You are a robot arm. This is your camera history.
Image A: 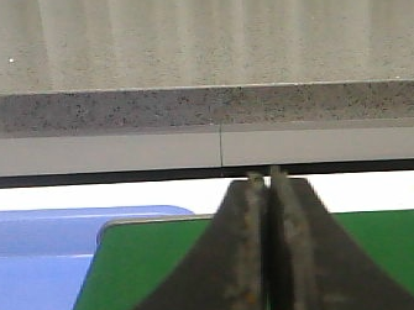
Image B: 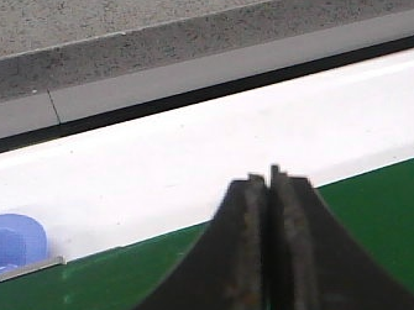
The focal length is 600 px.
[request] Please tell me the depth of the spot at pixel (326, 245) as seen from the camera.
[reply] roughly 3.6 inches
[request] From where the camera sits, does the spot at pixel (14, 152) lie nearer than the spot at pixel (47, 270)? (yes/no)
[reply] no
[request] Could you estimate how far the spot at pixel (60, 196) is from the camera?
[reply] roughly 20.1 inches
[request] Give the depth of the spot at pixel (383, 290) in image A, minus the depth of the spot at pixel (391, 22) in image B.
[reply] -18.8 inches
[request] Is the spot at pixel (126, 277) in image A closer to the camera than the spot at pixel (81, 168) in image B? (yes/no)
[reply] yes
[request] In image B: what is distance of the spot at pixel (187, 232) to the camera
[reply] roughly 14.8 inches
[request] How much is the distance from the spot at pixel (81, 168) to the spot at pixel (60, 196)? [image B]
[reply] roughly 1.3 inches
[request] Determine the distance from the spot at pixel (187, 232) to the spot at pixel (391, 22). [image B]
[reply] roughly 12.3 inches
